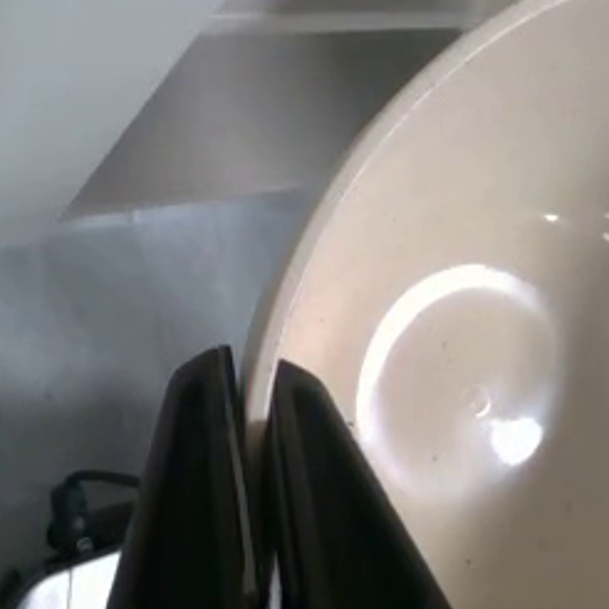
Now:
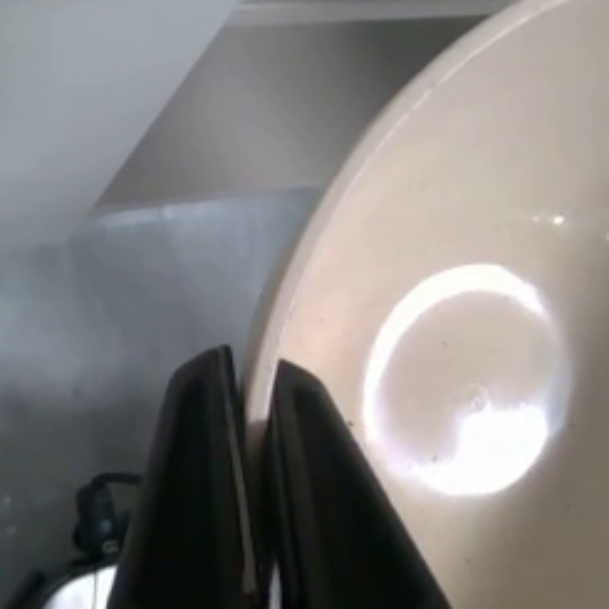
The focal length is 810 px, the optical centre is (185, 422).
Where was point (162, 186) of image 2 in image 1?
[132, 191]
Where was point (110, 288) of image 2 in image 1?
[80, 290]
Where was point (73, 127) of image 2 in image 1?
[49, 132]
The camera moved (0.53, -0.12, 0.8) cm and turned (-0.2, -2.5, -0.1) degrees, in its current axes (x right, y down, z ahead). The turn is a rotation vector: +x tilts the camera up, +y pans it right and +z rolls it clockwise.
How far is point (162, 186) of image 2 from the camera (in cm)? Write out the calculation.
In image 1: (132, 191)
Lens distortion: small
Corrected for the turn = (132, 191) rotated by (0.2, 2.5, 0.1) degrees = (168, 188)
Disparity in x = 168 − 162 = 6 px, too small to triangulate
Depth ≈ 56.3 cm
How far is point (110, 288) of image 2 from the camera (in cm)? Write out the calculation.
In image 1: (80, 290)
Lens distortion: small
Corrected for the turn = (80, 290) rotated by (0.2, 2.5, 0.1) degrees = (116, 288)
Disparity in x = 116 − 110 = 6 px, too small to triangulate
Depth ≈ 75.0 cm
